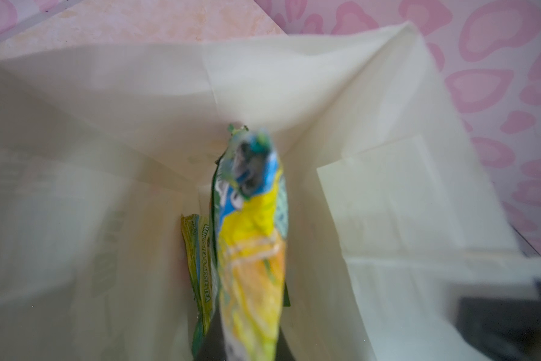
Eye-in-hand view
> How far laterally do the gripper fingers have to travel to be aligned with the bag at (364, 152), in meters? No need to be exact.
right by 0.05
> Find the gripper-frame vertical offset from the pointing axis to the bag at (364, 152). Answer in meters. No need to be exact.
up by 0.06
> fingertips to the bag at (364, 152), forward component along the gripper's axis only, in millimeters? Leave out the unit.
12
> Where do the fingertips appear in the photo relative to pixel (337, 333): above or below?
above
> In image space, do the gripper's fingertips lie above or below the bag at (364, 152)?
below
